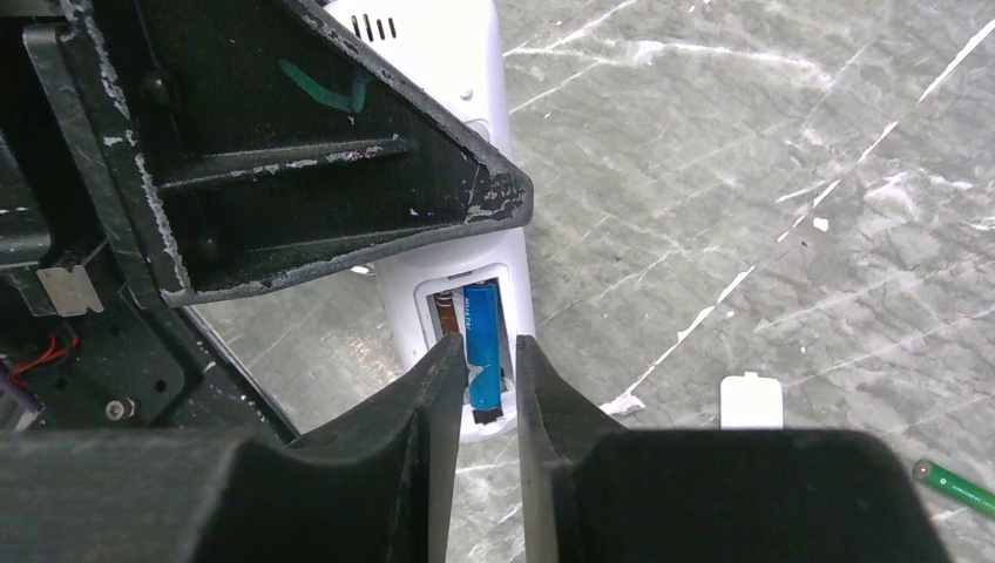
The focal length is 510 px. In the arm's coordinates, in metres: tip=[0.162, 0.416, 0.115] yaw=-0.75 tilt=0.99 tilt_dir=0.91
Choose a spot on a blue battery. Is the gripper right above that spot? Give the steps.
Blue battery: at (481, 299)
Going straight down, the gripper lands at: (487, 342)
Gap right in the image: about 0.000 m
Gap up in the image: about 0.012 m
Image right, in the arm's axes = (cos(yaw), sin(yaw)) = (cos(-0.75), sin(-0.75)) = (0.732, -0.682)
Image up, in the arm's axes = (-sin(yaw), cos(yaw)) = (0.682, 0.732)
Move = gap right * image right + gap up * image up = 0.000 * (0.732, -0.682) + 0.012 * (0.682, 0.732) = (0.008, 0.009) m
New position = tip + move = (0.162, 0.416) + (0.008, 0.009) = (0.170, 0.425) m
Distance to move = sqrt(0.008^2 + 0.009^2) = 0.012 m
Lined up (within 0.02 m)? 0.012 < 0.02, so yes
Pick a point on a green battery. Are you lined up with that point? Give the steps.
Green battery: at (945, 481)
Going straight down, the gripper lands at: (487, 342)
Gap right in the image: about 0.182 m
Gap up in the image: about -0.060 m
Image right, in the arm's axes = (cos(yaw), sin(yaw)) = (cos(-0.75), sin(-0.75)) = (0.732, -0.682)
Image up, in the arm's axes = (-sin(yaw), cos(yaw)) = (0.682, 0.732)
Move = gap right * image right + gap up * image up = 0.182 * (0.732, -0.682) + (-0.060) * (0.682, 0.732) = (0.092, -0.168) m
New position = tip + move = (0.162, 0.416) + (0.092, -0.168) = (0.254, 0.248) m
Distance to move = sqrt(0.092^2 + (-0.168)^2) = 0.192 m
Lined up (within 0.02 m)? 0.192 >= 0.02, so no
